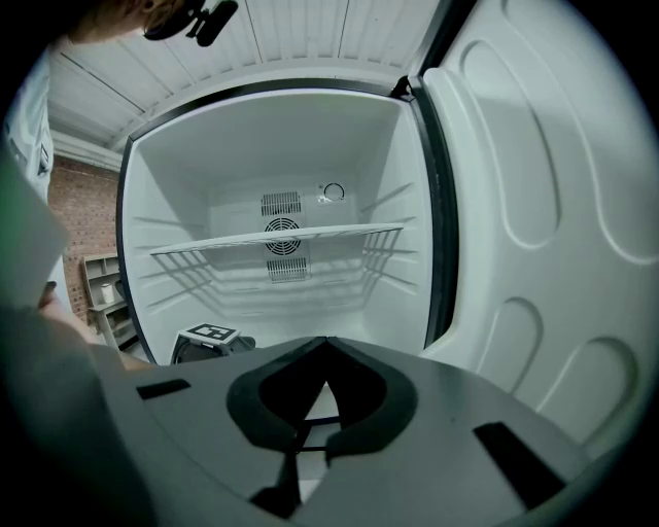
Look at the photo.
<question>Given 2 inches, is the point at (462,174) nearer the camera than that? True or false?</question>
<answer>False</answer>
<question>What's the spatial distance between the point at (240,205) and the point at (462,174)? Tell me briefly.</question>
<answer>Straight line: 15.2 inches.</answer>
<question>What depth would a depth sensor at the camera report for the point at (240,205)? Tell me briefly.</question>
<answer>Depth: 12.5 inches.</answer>
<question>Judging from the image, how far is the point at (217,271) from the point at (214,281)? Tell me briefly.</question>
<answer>approx 1.0 inches</answer>
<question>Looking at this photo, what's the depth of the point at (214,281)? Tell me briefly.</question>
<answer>12.3 inches, roughly.</answer>
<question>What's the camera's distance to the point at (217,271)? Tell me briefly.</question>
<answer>It's 12.6 inches away.</answer>
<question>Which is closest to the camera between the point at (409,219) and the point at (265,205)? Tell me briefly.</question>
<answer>Looks like the point at (409,219).</answer>
